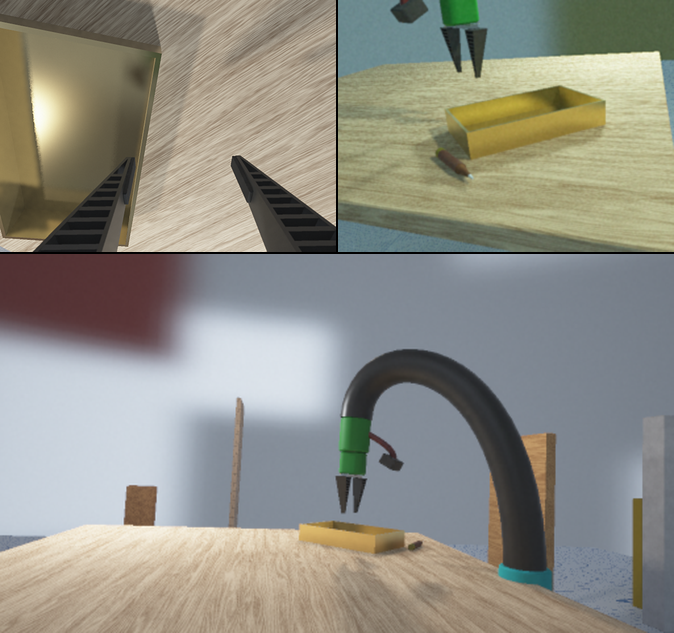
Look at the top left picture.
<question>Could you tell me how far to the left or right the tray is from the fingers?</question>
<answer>Best guess: 11 cm to the left.</answer>
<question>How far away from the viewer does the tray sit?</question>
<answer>It's about 20 cm away.</answer>
